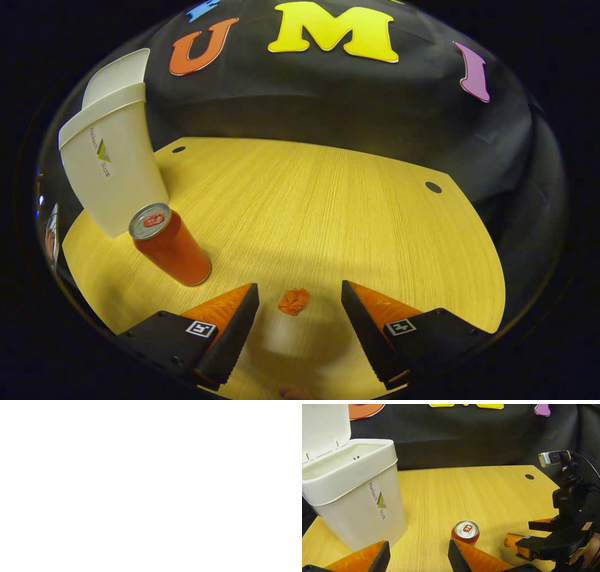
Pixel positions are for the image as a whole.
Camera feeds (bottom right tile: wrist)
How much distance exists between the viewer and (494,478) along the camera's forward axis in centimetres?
63.3

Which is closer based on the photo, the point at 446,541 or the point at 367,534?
the point at 367,534

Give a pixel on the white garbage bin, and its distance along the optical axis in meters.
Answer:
(351, 499), 0.180 meters

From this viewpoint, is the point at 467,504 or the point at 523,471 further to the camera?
the point at 523,471

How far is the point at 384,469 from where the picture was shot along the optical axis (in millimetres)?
229

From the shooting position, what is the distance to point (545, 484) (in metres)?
0.600

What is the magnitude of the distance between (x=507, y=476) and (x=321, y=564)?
80.9cm

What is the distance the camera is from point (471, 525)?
0.914 ft

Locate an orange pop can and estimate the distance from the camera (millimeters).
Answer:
(465, 533), 265 millimeters

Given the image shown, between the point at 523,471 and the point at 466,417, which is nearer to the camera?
the point at 466,417

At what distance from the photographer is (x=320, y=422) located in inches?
7.44

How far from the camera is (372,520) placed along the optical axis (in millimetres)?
239

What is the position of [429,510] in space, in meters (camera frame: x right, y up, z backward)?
(-0.069, -0.084, -0.463)

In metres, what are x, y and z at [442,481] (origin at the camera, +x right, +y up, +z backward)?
(-0.038, 0.033, -0.611)

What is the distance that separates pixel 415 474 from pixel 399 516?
1.172 feet

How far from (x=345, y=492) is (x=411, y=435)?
0.444 m

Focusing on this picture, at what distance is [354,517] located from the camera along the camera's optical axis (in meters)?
0.196

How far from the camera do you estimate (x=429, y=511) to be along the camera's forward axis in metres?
0.461

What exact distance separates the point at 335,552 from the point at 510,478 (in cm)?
74.9
